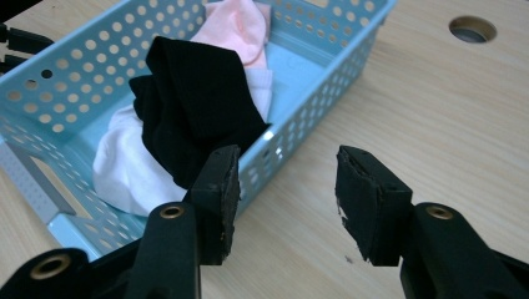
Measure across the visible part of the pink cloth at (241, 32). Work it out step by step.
Actual size ≈ 8.3 cm
Edge pixels: (199, 29), (268, 35)
Apparent size = √((268 − 199)² + (35 − 29)²) = 69 px
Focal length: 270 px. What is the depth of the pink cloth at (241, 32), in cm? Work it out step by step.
Distance from the camera = focal length × actual size / apparent size = 270 × 8.3 / 69 = 32.5 cm
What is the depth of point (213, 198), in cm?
7.2
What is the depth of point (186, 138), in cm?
22.0
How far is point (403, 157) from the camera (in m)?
0.241
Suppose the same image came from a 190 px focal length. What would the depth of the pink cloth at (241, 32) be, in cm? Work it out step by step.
Distance from the camera = focal length × actual size / apparent size = 190 × 8.3 / 69 = 22.9 cm
